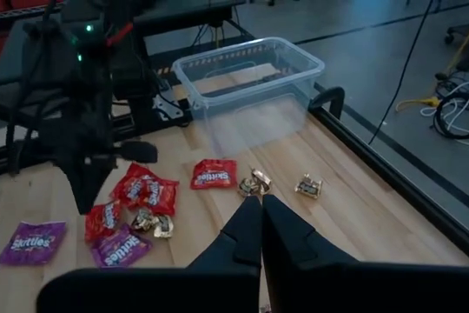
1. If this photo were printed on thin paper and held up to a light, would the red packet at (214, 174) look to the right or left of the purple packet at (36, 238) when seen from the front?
Right.
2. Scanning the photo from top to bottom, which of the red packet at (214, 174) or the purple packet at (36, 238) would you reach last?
The purple packet.
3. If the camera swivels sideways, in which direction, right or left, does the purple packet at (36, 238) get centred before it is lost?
Left.
